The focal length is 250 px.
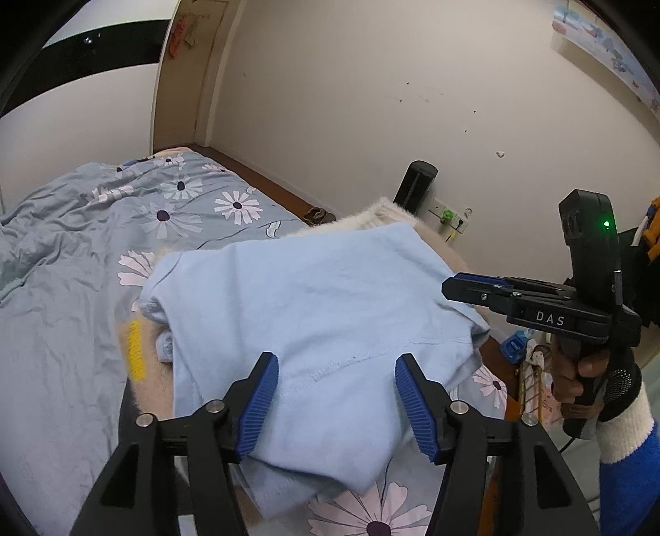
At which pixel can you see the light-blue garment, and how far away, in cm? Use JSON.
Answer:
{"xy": [314, 297], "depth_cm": 16.4}

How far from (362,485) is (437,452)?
0.038 meters

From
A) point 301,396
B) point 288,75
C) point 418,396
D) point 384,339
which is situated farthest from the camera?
point 288,75

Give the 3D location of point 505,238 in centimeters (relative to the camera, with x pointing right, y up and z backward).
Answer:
(97.9, 29.1, -118.8)

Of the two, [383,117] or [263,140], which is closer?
[383,117]

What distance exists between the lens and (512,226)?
1.134 m

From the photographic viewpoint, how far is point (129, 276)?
379mm

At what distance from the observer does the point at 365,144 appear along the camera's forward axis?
1.440 metres

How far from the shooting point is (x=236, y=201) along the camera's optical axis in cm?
70.0

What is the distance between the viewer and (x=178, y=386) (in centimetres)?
9.2

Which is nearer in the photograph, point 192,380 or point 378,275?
point 192,380

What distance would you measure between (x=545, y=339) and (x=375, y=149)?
5.083 ft

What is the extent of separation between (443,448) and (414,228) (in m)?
0.254

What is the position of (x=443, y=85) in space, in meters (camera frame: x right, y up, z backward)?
(0.611, 1.139, -0.971)

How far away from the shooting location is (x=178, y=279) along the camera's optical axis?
12.6 centimetres

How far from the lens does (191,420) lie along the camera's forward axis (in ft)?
0.210

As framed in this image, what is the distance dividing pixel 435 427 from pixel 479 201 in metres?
1.474

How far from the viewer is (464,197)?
1238 mm
